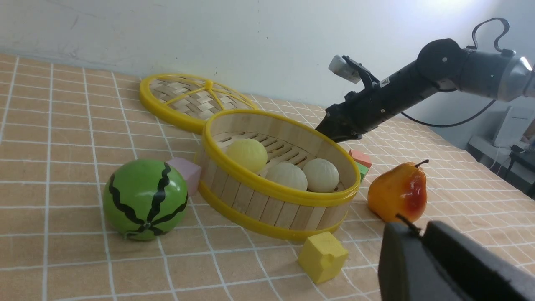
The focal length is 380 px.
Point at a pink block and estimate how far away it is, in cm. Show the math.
Location: (188, 168)
Endpoints: (178, 157), (198, 185)
Apparent size = √((198 − 178)² + (185 − 157)²) = 34 px
Actual size ≈ 4.0 cm
Distance from the camera = focal length × actual size ÷ apparent size = 380 × 4.0 ÷ 34 = 44.7 cm
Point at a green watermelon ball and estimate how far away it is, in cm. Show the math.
Location: (145, 190)
Endpoints: (103, 199), (187, 199)
Apparent size = 187 − 103 = 84 px
Actual size ≈ 7.4 cm
Distance from the camera = focal length × actual size ÷ apparent size = 380 × 7.4 ÷ 84 = 33.5 cm
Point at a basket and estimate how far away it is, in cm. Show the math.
Location: (283, 212)
Endpoints: (200, 148), (349, 204)
Apparent size = √((349 − 200)² + (204 − 148)²) = 159 px
Actual size ≈ 19.6 cm
Distance from the camera = focal length × actual size ÷ apparent size = 380 × 19.6 ÷ 159 = 46.8 cm
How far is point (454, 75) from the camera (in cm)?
49.5
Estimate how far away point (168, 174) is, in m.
0.354
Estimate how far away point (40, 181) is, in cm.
39.4
